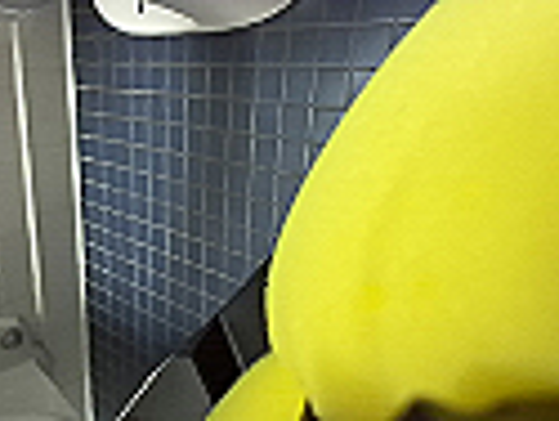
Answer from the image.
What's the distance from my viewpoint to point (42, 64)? 87.0 centimetres.
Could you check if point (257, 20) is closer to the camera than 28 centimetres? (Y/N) N.
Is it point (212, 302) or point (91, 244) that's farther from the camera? Point (91, 244).
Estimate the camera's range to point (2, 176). 86.0 centimetres.
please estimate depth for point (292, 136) 58.9 centimetres.
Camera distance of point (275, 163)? 61.6 centimetres.
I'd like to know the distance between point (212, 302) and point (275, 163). 31.0 centimetres.
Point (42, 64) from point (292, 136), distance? 63.7 centimetres.
